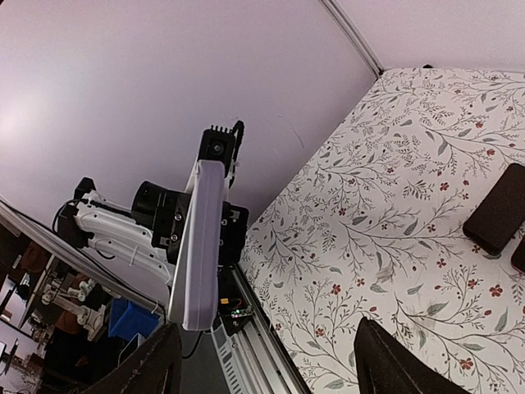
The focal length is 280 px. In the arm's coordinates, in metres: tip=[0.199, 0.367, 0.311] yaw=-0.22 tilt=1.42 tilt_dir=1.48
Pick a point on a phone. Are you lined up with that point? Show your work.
Phone: at (498, 217)
Spot straight below the gripper: (438, 391)
Error right in the picture ≈ 0.171 m
Error up in the picture ≈ 0.167 m
Picture right, in the arm's axes = (cos(yaw), sin(yaw)) = (cos(-0.22), sin(-0.22)) = (0.976, -0.218)
Picture up, in the arm's axes = (-sin(yaw), cos(yaw)) = (0.218, 0.976)
Move = error right × picture right + error up × picture up = 0.171 × (0.976, -0.218) + 0.167 × (0.218, 0.976) = (0.203, 0.126) m
Target = tip + move = (0.199, 0.367) + (0.203, 0.126) = (0.402, 0.493) m
Length of the move = √(0.203² + 0.126²) = 0.239 m
Lined up (within 0.02 m)? 0.239 ≥ 0.02, so no
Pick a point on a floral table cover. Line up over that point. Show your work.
Floral table cover: at (362, 238)
Spot straight below the gripper: (438, 391)
Error right in the picture ≈ -0.033 m
Error up in the picture ≈ 0.283 m
Picture right, in the arm's axes = (cos(yaw), sin(yaw)) = (cos(-0.22), sin(-0.22)) = (0.976, -0.218)
Picture up, in the arm's axes = (-sin(yaw), cos(yaw)) = (0.218, 0.976)
Move = error right × picture right + error up × picture up = -0.033 × (0.976, -0.218) + 0.283 × (0.218, 0.976) = (0.029, 0.283) m
Target = tip + move = (0.199, 0.367) + (0.029, 0.283) = (0.228, 0.650) m
Length of the move = √(0.029² + 0.283²) = 0.284 m
Lined up before moving (within 0.02 m)? 0.284 ≥ 0.02, so no
